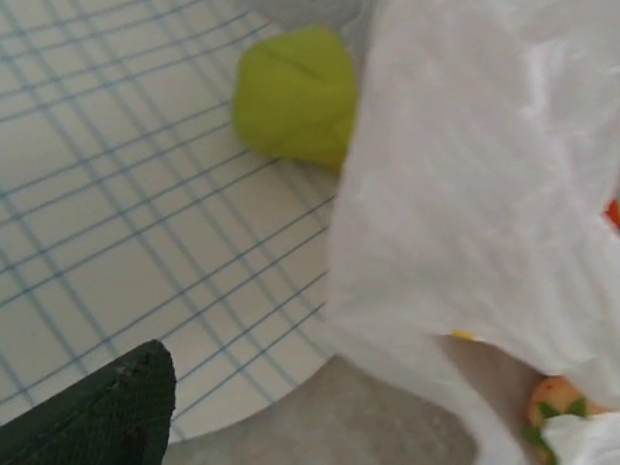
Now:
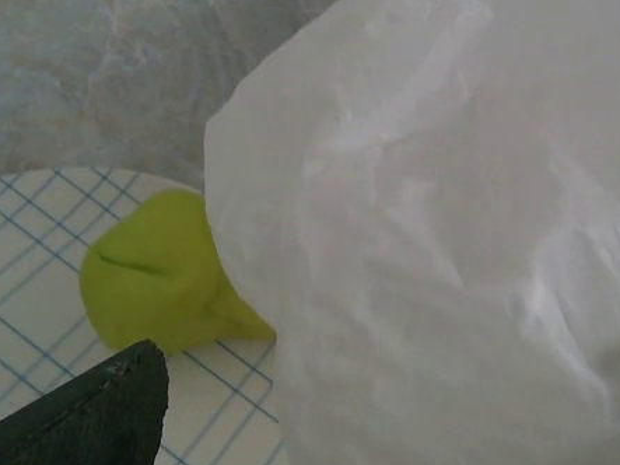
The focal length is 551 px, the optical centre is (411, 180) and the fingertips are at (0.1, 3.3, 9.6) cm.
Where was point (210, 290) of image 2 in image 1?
[340, 108]
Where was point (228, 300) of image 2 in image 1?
[345, 125]
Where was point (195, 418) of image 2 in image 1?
[276, 218]
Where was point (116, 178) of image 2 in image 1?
[251, 20]
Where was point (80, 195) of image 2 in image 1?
[219, 21]
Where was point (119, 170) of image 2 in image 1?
[254, 14]
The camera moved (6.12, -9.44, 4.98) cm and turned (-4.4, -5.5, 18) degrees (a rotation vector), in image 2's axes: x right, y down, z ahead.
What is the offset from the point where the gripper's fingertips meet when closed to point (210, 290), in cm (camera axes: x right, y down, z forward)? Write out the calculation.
Match in image 1: (340, 108)
Lens distortion: small
With the camera's turn undone = (340, 108) rotated by (4.4, 5.5, -18) degrees = (367, 83)
Disparity in y = 83 - 290 = -207 px
Pixels from centre = 83 - 180 = -97 px
Depth = (focal length * move down - pixels from centre * move ahead) / disparity = (551 * (-9.44) - (-97) * 4.98) / (-207) = (-5201.44 - (-483.06)) / (-207) = -4718.38 / (-207) = 22.8 cm
Right of the camera = (x - centre x) * depth / focal length = (210 - 411) * 22.8 / 551 = -8.3 cm
Down from the camera = (y - centre y) * depth / focal length = (290 - 180) * 22.8 / 551 = 4.6 cm
Offset = (right, down, depth) - fingertips = (-8.3, 4.6, 22.8) - (0.1, 3.3, 9.6) = (-8.4, 1.3, 13.2) cm
Between the fingers? no
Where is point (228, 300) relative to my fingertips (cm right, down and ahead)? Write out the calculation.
Match in image 1: (345, 125)
Lens distortion: small
With the camera's turn undone = (345, 125) rotated by (4.4, 5.5, -18) degrees = (377, 98)
Disparity in y = 98 - 300 = -202 px
Pixels from centre = 98 - 180 = -82 px
Depth = (focal length * move down - pixels from centre * move ahead) / disparity = (551 * (-9.44) - (-82) * 4.98) / (-202) = (-5201.44 - (-408.36)) / (-202) = -4793.08 / (-202) = 23.7 cm
Right of the camera = (x - centre x) * depth / focal length = (228 - 411) * 23.7 / 551 = -7.9 cm
Down from the camera = (y - centre y) * depth / focal length = (300 - 180) * 23.7 / 551 = 5.2 cm
Offset = (right, down, depth) - fingertips = (-7.9, 5.2, 23.7) - (0.1, 3.3, 9.6) = (-8.0, 1.9, 14.1) cm
Between the fingers? no
